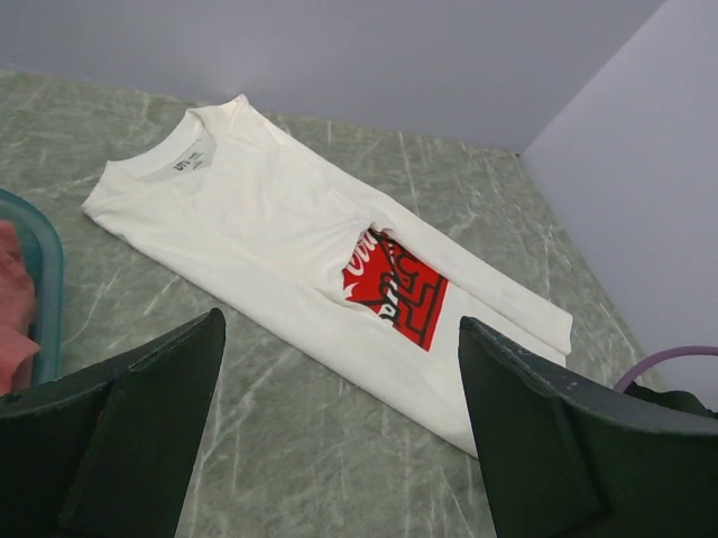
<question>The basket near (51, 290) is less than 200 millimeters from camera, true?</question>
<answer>no</answer>
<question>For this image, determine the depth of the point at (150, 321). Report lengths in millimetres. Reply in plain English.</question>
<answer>The scene depth at the point at (150, 321) is 423 millimeters.</answer>
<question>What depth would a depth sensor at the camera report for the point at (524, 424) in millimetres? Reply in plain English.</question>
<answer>From the lens, the point at (524, 424) is about 90 millimeters away.</answer>
